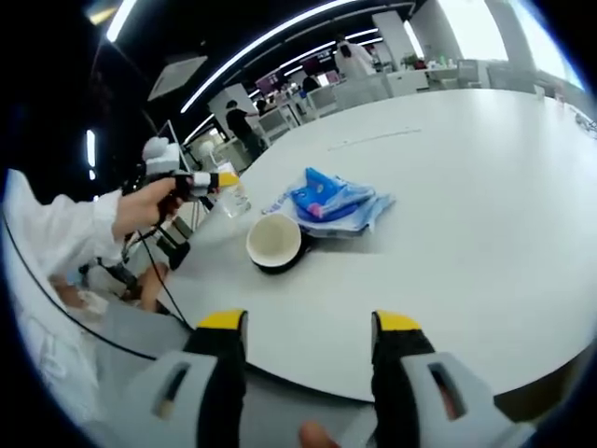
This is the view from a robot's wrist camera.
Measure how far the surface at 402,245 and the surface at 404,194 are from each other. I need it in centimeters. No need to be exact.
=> 10
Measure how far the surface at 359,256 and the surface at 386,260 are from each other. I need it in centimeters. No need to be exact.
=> 4
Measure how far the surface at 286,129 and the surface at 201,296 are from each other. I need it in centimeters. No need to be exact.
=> 307
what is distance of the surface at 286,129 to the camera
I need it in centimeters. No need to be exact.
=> 288
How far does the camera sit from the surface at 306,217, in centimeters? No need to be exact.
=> 31
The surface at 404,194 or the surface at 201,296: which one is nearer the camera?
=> surface at 404,194
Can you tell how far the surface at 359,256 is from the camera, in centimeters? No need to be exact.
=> 24
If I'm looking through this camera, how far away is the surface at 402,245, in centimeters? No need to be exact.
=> 22
